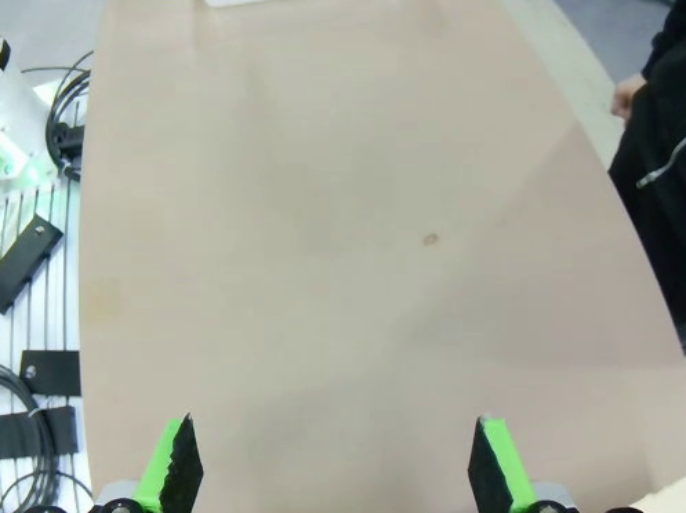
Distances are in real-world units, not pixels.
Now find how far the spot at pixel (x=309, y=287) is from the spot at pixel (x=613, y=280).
31 cm
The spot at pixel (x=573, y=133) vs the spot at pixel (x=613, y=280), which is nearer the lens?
The spot at pixel (x=613, y=280)
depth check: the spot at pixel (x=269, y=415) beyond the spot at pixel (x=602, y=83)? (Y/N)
N
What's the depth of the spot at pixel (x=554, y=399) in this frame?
42 cm
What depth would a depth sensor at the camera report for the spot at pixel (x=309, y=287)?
46 cm
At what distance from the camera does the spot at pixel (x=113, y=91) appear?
58 cm
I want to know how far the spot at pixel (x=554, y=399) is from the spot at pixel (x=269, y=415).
26 cm
